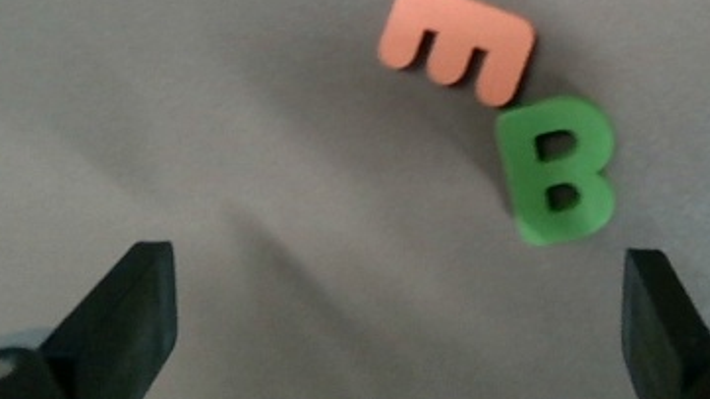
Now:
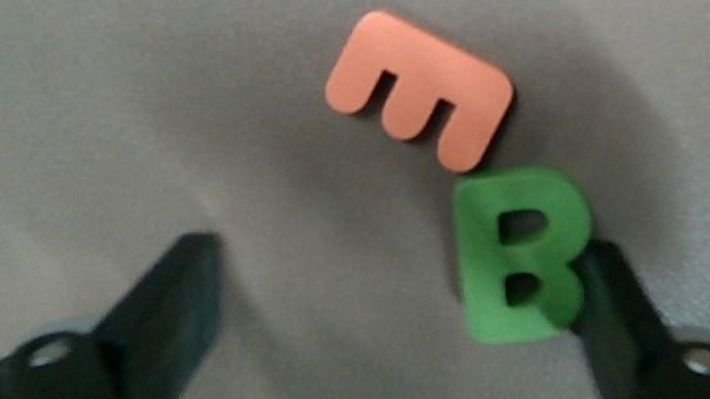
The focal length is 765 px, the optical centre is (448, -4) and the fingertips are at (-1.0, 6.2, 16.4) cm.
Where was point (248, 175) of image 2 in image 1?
[323, 129]
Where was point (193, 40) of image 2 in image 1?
[264, 25]
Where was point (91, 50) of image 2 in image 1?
[181, 43]
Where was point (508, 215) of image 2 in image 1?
[543, 136]
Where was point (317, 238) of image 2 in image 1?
[385, 173]
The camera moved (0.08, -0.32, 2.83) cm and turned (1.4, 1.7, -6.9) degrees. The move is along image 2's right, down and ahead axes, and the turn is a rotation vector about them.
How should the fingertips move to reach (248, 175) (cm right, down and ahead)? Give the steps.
Same point in image 1: (323, 129)
Lens distortion: small
Corrected for the turn = (323, 129) rotated by (-1.4, -1.7, 6.9) degrees = (283, 132)
Parallax in y = 132 - 175 = -43 px
Pixels from centre = 132 - (-4) = 136 px
Depth = (focal length × move down - pixels from centre × move ahead) / parallax = (765 × (-0.32) - 136 × 2.83) / (-43) = (-244.8 - 384.88) / (-43) = -629.68 / (-43) = 14.6 cm
Right of the camera = (x - centre x) × depth / focal length = (248 - 448) × 14.6 / 765 = -3.8 cm
Down from the camera = (y - centre y) × depth / focal length = (175 - (-4)) × 14.6 / 765 = 3.4 cm
From the fingertips = (right, down, depth) - fingertips = (-3.8, 3.4, 14.6) - (-1.0, 6.2, 16.4) = (-2.8, -2.8, -1.8) cm
Between the fingers? no
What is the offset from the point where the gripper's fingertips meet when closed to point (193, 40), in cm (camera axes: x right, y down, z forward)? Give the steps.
Same point in image 1: (264, 25)
Lens distortion: small
Corrected for the turn = (264, 25) rotated by (-1.4, -1.7, 6.9) degrees = (236, 20)
Parallax in x = 236 - 193 = 43 px
Pixels from centre = 236 - 448 = -212 px
Depth = (focal length × move right - pixels from centre × move ahead) / parallax = (765 × 0.08 - (-212) × 2.83) / 43 = (61.2 - (-599.96)) / 43 = 661.16 / 43 = 15.4 cm
Right of the camera = (x - centre x) × depth / focal length = (193 - 448) × 15.4 / 765 = -5.1 cm
Down from the camera = (y - centre y) × depth / focal length = (40 - (-4)) × 15.4 / 765 = 0.9 cm
From the fingertips = (right, down, depth) - fingertips = (-5.1, 0.9, 15.4) - (-1.0, 6.2, 16.4) = (-4.1, -5.3, -1.0) cm
Between the fingers? no
